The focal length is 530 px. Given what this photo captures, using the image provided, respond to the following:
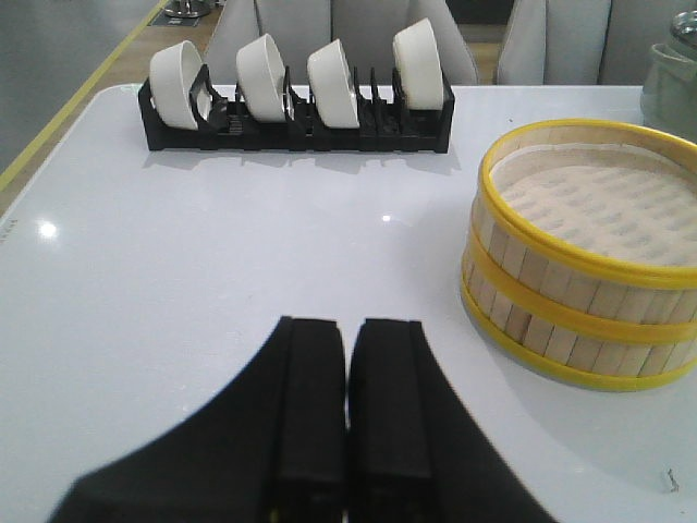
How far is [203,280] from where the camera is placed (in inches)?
20.58

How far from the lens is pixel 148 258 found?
54.7cm

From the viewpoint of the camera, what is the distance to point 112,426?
0.400 meters

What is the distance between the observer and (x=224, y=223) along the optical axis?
0.595 metres

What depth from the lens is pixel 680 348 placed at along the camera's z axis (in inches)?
15.85

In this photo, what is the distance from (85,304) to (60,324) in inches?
1.06

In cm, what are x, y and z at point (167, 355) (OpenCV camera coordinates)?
(-15.3, 10.0, 45.1)

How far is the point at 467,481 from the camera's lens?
2.81 inches

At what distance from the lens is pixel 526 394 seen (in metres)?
0.429

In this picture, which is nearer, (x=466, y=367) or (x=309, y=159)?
(x=466, y=367)

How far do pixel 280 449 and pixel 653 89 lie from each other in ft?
2.758

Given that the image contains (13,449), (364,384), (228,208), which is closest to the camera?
(364,384)

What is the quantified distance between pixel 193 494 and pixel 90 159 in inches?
28.31

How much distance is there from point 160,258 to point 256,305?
4.88 inches

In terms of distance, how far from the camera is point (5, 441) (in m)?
0.387

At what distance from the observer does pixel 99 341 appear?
46.2 cm

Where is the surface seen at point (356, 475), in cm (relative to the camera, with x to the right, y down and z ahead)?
(0.1, 3.4, 7.7)

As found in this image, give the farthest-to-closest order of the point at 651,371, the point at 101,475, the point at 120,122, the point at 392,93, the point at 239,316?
the point at 392,93
the point at 120,122
the point at 239,316
the point at 651,371
the point at 101,475

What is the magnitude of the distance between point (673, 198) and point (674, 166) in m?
0.038

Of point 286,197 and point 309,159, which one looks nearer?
point 286,197

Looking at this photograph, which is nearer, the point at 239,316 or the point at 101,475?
the point at 101,475

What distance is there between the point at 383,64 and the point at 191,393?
758mm

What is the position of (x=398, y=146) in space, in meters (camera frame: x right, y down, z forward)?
(0.066, -0.123, 0.724)
